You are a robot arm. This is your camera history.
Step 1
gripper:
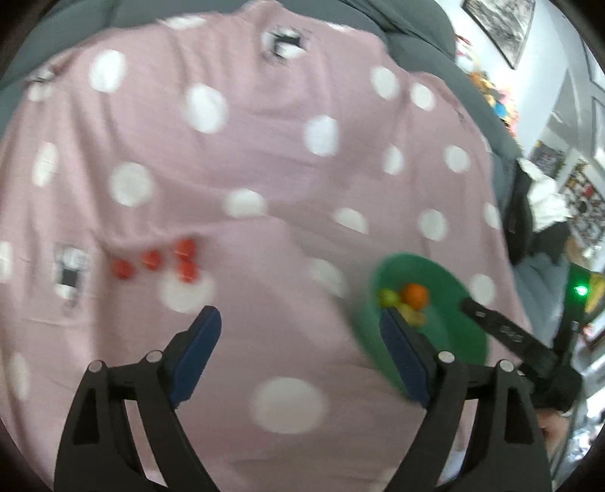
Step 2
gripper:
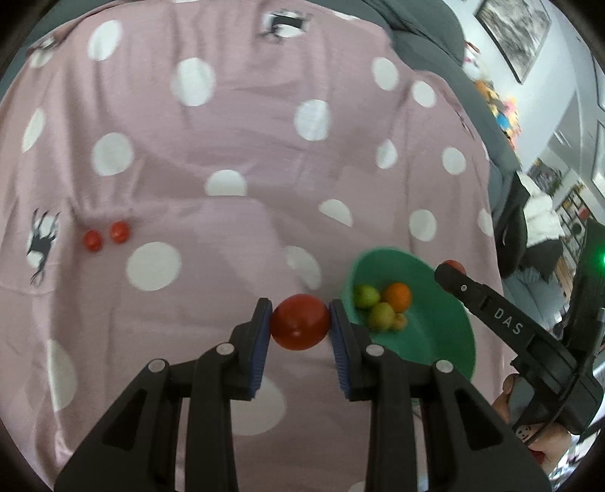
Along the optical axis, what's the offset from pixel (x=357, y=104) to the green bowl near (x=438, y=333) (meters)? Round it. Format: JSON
{"result_m": -0.06}
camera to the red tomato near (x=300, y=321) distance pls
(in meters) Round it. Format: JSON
{"result_m": 0.11}
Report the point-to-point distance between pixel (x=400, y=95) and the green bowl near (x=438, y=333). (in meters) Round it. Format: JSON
{"result_m": 0.45}
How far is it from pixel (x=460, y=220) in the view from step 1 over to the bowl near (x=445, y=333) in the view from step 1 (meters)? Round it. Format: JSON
{"result_m": 0.28}
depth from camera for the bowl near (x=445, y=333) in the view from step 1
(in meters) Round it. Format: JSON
{"result_m": 0.30}
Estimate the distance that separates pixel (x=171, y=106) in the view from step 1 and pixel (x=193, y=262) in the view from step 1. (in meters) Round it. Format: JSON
{"result_m": 0.23}
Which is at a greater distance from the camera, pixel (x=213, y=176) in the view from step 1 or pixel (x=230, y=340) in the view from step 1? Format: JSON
{"result": "pixel (x=213, y=176) in the view from step 1"}
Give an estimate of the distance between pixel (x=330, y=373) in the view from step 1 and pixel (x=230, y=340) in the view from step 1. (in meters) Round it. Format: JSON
{"result_m": 0.12}
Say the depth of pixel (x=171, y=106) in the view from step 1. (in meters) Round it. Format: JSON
{"result_m": 0.25}
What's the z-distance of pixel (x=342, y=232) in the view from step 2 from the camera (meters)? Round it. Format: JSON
{"result_m": 0.39}
